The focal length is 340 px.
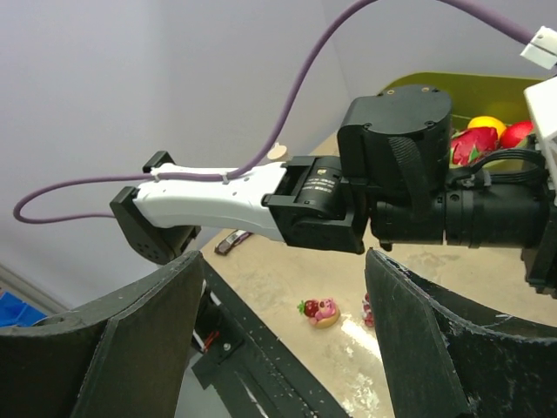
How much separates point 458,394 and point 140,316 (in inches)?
2.91

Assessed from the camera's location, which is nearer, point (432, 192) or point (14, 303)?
point (432, 192)

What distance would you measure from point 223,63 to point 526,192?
31.42 inches

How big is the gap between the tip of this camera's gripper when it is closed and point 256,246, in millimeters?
742

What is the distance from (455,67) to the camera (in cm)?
79.4

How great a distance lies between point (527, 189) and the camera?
22.5cm

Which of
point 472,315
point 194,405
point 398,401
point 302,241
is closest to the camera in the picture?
point 472,315

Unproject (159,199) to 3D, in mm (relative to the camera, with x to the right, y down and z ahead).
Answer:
(-132, -15, 359)

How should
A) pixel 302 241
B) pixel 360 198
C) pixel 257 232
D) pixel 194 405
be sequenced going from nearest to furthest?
1. pixel 360 198
2. pixel 302 241
3. pixel 257 232
4. pixel 194 405

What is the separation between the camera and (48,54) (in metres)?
0.654

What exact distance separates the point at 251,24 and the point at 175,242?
677 mm

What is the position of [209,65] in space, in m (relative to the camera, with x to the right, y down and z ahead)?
(-0.188, -0.366, 0.840)

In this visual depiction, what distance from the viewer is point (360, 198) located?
26.1 cm

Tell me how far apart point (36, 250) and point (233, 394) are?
54.3cm

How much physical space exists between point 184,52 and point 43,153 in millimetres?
380

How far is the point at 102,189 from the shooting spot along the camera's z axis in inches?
31.41

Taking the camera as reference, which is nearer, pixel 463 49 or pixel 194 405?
pixel 194 405

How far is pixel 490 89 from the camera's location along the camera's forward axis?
717 millimetres

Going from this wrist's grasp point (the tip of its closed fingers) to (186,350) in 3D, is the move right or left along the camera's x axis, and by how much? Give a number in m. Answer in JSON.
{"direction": "left", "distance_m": 0.034}

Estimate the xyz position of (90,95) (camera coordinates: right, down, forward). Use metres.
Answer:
(-0.413, -0.251, 0.716)

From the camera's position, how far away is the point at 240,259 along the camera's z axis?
874mm

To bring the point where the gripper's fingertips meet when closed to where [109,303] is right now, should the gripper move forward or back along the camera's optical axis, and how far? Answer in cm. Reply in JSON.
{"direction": "back", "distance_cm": 6.3}

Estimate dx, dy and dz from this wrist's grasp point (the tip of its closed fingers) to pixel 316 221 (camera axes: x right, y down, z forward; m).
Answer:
(0.026, -0.012, 0.124)

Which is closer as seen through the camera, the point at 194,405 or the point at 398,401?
the point at 398,401

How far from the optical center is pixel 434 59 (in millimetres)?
820

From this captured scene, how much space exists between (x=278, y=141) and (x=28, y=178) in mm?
628

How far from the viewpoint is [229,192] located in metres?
0.320
